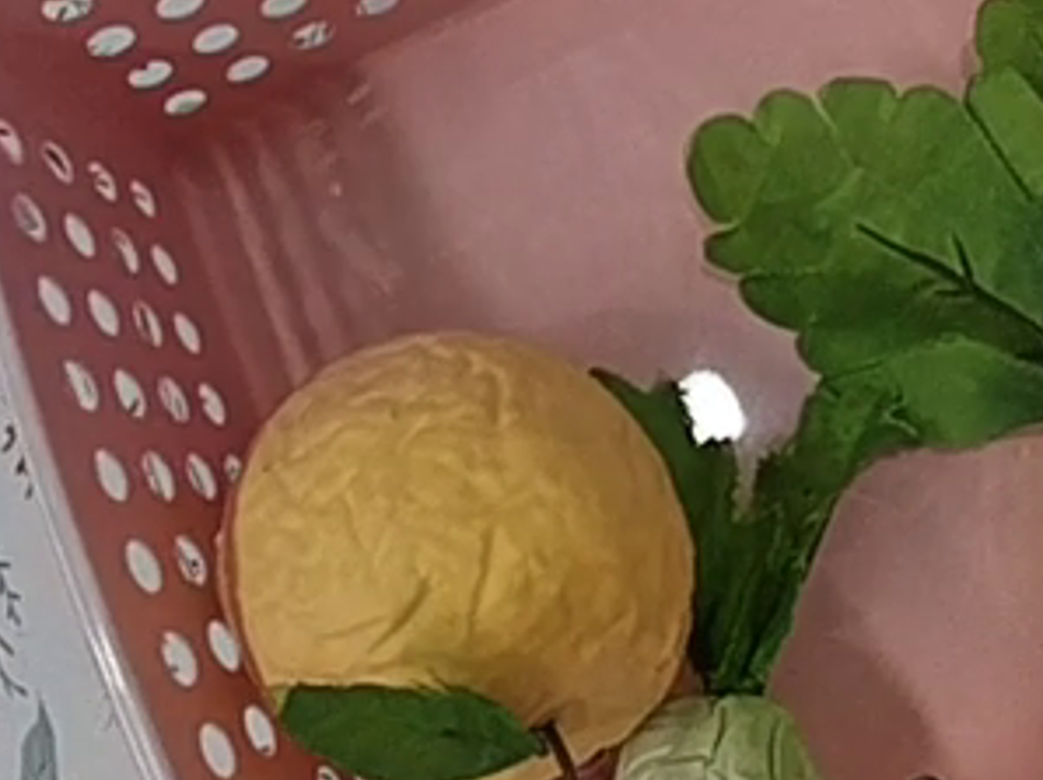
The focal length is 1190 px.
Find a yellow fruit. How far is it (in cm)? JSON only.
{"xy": [456, 533], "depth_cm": 15.5}
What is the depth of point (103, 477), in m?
0.17
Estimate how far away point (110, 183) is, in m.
0.22
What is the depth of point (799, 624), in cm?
21.2
